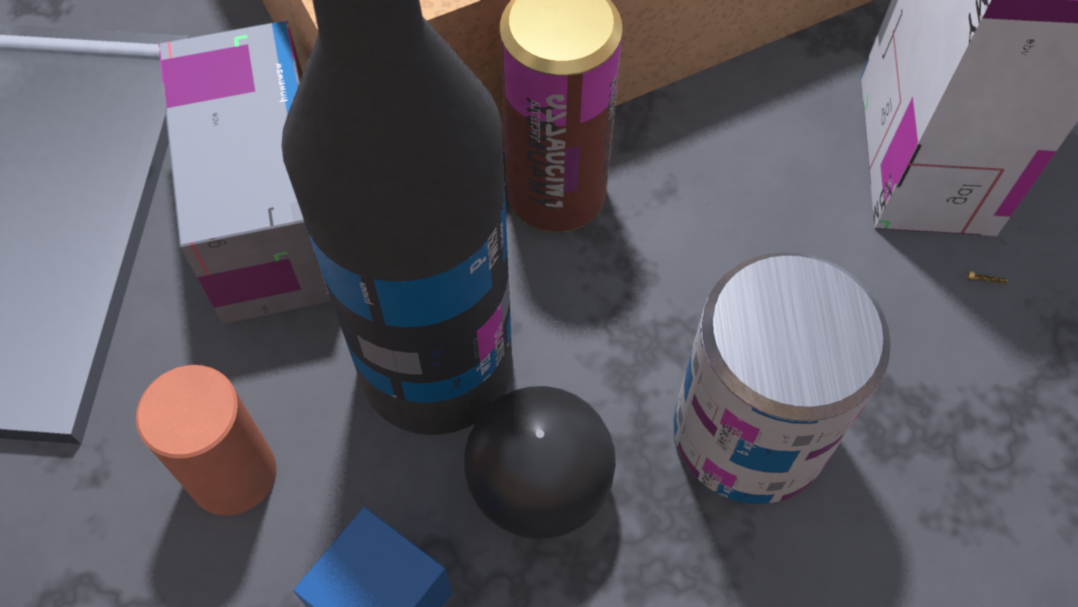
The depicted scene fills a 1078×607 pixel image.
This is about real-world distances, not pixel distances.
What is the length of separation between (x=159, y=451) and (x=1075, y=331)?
17.27 inches

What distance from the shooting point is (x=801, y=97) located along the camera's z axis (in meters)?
0.62

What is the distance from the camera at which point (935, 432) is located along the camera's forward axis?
1.725 ft

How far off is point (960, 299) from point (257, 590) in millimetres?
372

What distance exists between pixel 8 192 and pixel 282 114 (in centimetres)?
17.8

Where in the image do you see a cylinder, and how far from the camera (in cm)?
[206, 439], 44.0 cm

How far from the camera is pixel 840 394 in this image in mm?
415

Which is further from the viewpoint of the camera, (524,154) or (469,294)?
(524,154)

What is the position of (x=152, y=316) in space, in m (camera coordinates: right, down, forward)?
(-0.195, 0.006, 0.555)

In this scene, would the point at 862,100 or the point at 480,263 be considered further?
the point at 862,100

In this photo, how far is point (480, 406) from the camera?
51.4 cm

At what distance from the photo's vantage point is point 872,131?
59.6 cm

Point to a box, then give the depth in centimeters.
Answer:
(238, 170), 50.4 centimeters

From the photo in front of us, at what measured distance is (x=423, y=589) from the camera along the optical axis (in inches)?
17.56

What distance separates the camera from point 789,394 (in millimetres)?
415

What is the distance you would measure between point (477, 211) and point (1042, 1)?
240mm

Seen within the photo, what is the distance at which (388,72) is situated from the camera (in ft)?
1.07

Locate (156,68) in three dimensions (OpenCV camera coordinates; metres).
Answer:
(-0.218, -0.134, 0.627)

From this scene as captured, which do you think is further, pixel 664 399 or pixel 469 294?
pixel 664 399
